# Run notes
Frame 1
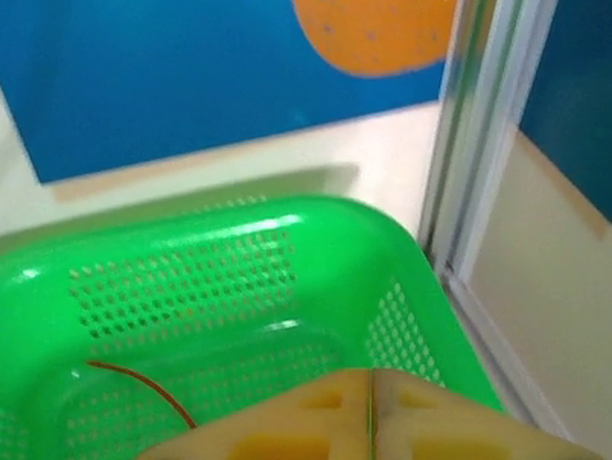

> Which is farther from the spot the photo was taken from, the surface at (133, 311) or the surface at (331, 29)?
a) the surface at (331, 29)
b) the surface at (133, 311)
b) the surface at (133, 311)
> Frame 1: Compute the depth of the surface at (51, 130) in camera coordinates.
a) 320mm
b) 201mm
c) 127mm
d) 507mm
a) 320mm
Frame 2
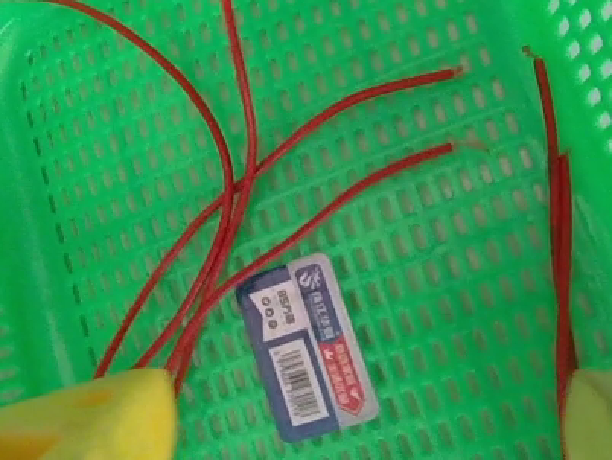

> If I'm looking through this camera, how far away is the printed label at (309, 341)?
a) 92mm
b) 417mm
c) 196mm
c) 196mm
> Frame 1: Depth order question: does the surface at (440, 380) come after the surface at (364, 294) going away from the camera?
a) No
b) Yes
a) No
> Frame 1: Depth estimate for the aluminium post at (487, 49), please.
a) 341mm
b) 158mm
a) 341mm
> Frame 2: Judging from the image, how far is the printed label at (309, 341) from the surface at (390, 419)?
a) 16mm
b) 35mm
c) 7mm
b) 35mm
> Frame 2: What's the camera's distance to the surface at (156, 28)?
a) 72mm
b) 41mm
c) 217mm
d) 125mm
c) 217mm
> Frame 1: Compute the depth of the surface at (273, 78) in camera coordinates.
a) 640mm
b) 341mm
b) 341mm
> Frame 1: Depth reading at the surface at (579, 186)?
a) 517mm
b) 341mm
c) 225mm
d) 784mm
b) 341mm
